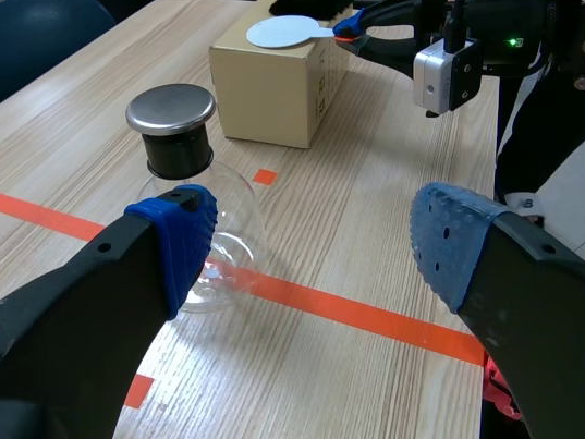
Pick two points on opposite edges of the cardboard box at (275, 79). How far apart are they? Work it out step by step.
True size ≈ 13.1 cm
Edges: (227, 31), (319, 123)
Size in the image = √((319 − 227)² + (123 − 31)²) = 130 px
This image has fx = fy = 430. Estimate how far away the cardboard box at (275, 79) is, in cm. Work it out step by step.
Distance = focal length × true size / size in the image = 430 × 13.1 / 130 = 43.3 cm
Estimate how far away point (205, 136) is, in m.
0.252
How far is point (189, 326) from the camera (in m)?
0.308
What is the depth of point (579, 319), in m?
0.076
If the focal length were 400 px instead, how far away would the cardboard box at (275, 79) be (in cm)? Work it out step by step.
Distance = focal length × true size / size in the image = 400 × 13.1 / 130 = 40.3 cm
